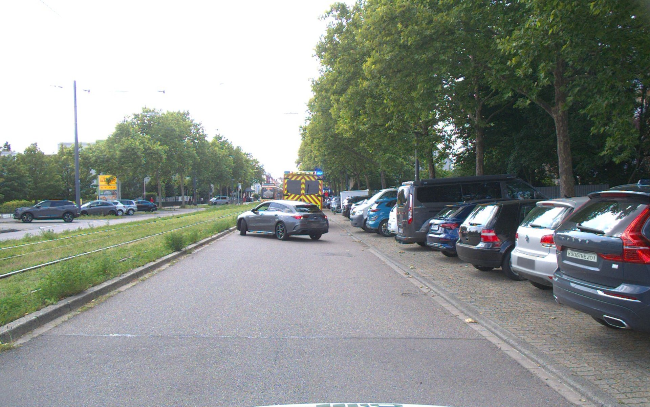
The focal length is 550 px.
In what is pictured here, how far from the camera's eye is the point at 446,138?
117 ft

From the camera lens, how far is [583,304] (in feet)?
18.1

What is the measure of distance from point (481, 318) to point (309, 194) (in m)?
22.7

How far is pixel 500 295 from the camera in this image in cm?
870

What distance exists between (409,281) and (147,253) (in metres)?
7.04

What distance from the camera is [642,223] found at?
5.00m

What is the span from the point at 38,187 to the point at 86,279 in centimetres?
5151

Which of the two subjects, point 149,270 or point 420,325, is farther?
point 149,270

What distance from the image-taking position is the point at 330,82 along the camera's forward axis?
2187 centimetres

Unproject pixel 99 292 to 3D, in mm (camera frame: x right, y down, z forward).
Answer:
(-3469, 1317, 8226)

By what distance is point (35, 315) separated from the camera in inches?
259

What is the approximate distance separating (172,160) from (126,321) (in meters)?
68.2

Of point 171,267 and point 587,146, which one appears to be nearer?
point 171,267

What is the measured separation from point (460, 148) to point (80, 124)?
105 feet

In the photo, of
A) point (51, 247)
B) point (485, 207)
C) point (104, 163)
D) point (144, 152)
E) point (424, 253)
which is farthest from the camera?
point (144, 152)

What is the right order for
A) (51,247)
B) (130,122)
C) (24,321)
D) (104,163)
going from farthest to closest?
1. (130,122)
2. (104,163)
3. (51,247)
4. (24,321)

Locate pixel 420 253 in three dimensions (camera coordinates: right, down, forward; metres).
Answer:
(2.55, 1.44, 15.48)

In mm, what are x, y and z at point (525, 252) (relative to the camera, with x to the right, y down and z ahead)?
(3023, 777, 8467)

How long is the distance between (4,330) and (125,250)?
9.86 meters

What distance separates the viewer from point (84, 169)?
5513 cm

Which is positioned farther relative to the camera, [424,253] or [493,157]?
[493,157]

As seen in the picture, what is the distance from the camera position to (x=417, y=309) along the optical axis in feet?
26.1

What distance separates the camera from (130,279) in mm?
9800
